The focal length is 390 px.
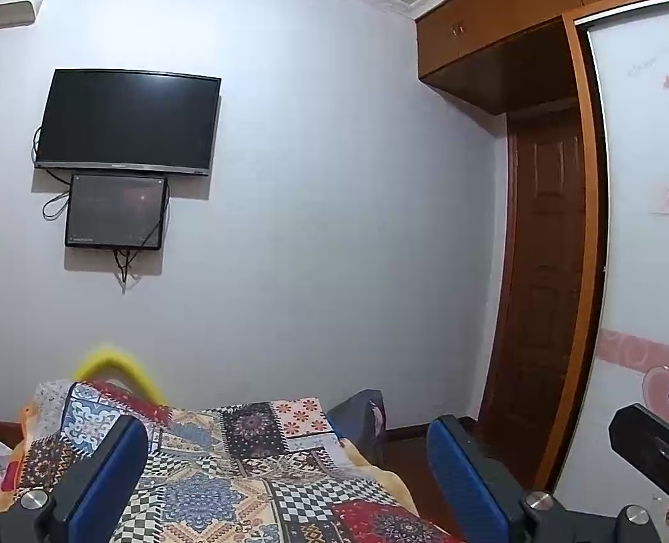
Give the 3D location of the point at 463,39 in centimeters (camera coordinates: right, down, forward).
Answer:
(66.8, -116.3, 160.5)

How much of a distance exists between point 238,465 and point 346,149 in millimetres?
1460

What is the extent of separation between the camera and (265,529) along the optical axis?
0.44 m

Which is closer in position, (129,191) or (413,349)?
(129,191)

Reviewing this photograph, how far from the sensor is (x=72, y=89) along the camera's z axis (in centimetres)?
115.5

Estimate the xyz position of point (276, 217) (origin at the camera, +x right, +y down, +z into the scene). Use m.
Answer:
(-0.245, -0.236, 1.645)

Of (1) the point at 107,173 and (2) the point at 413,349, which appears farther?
(2) the point at 413,349

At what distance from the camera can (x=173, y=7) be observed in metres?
1.37

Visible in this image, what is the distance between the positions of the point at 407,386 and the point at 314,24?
6.459ft

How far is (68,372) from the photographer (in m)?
1.27

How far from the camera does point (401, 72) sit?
190.8cm

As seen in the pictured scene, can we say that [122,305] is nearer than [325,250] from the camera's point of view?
Yes

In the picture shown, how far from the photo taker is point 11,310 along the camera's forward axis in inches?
45.31

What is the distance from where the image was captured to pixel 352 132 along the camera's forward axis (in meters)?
1.78

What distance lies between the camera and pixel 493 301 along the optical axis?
7.329 ft

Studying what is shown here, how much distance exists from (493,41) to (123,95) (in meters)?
1.59

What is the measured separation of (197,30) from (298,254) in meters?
1.15
